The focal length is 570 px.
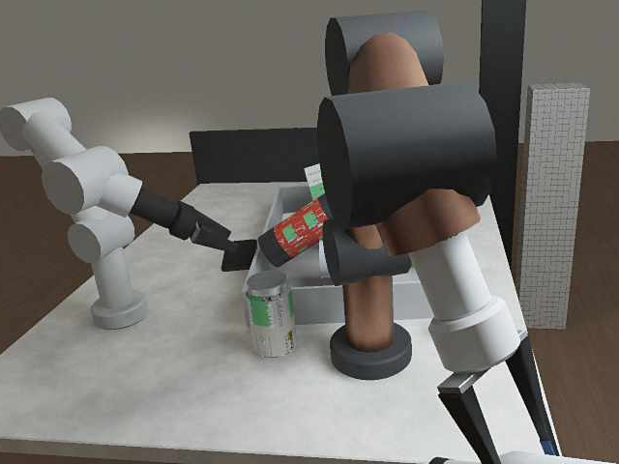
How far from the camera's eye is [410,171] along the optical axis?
399 millimetres

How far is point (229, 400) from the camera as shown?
876 mm

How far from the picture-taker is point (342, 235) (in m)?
0.817

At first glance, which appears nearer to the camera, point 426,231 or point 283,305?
point 426,231

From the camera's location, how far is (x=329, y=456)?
2.463ft

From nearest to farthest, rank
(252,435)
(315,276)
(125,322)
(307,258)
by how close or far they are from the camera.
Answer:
(252,435)
(125,322)
(315,276)
(307,258)

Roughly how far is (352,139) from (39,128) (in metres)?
0.739

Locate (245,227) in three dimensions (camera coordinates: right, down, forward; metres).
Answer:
(-0.170, -0.012, 1.534)

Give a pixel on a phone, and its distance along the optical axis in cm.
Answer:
(241,256), 134.3 cm

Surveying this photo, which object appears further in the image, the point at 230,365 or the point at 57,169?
the point at 230,365

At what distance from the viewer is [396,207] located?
0.415 meters

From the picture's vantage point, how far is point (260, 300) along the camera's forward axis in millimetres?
923

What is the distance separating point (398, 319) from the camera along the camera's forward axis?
1.041 meters

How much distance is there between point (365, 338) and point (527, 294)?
1.765 metres

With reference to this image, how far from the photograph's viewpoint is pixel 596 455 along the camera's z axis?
1.796 m

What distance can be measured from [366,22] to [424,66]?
7.9 cm

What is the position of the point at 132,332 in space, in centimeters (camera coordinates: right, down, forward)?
(-33.1, 18.7, 108.9)

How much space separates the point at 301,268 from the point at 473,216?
862 mm

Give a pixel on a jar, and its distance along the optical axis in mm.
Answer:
(271, 313), 930 mm
